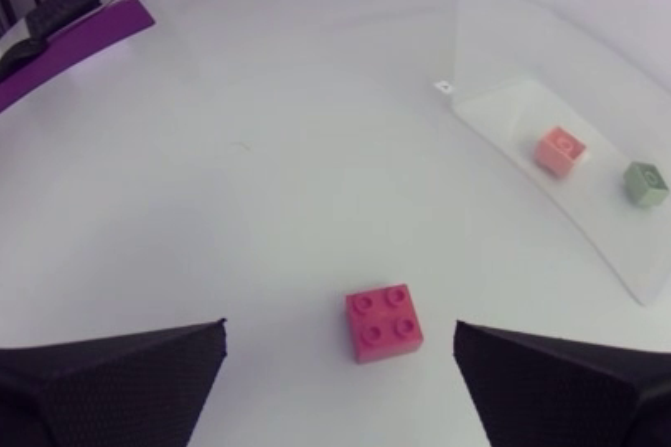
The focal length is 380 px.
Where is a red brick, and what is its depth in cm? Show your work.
Position in the image: (384, 322)
Edge pixels: (349, 331), (416, 314)
Apparent span = sqrt((416 - 349)**2 + (331 - 314)**2) = 69 px
Real span ~ 3.3 cm
Distance = focal length * real span / apparent span = 380 * 3.3 / 69 = 18.2 cm
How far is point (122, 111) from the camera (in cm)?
30.7
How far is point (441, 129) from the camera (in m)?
0.282
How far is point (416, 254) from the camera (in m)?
0.218
